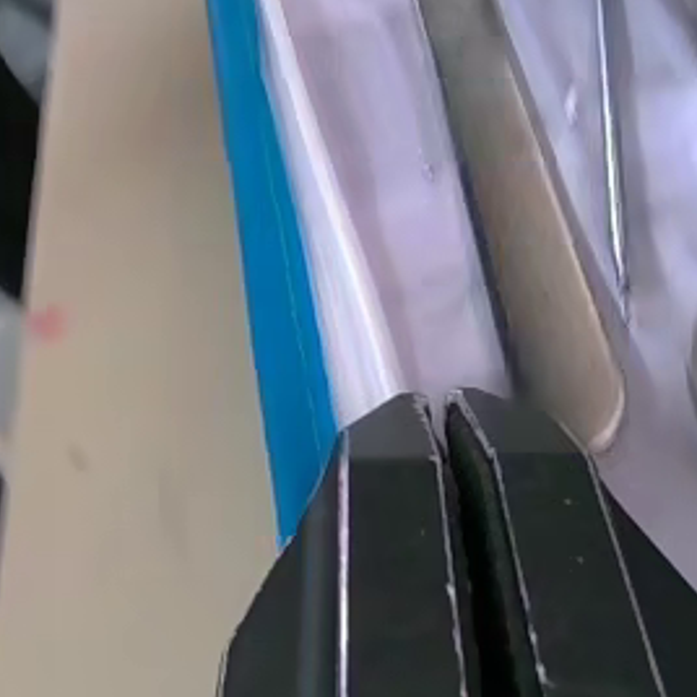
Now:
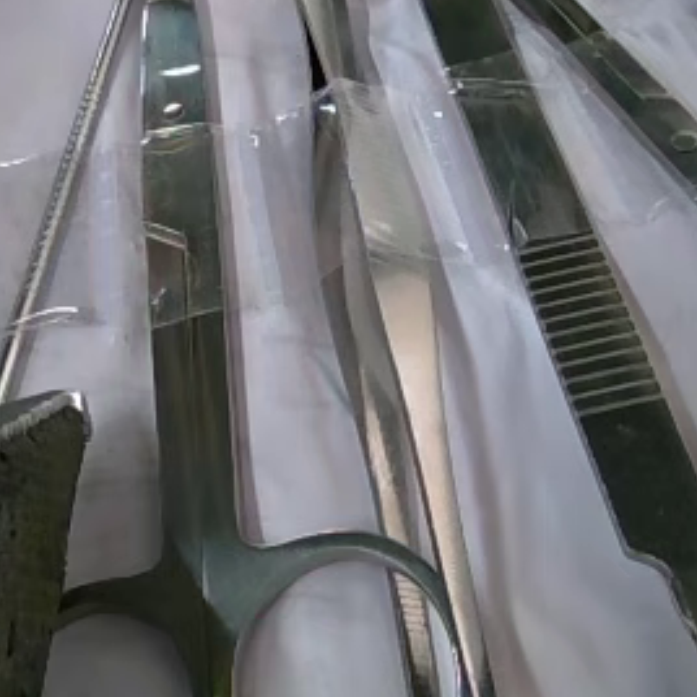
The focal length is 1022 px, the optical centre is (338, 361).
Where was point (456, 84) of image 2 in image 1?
out of view
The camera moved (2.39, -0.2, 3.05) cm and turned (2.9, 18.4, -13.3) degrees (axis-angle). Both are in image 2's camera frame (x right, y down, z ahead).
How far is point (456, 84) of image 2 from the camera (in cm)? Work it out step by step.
In image 1: out of view, so can't triangulate
Depth ≈ 12.7 cm
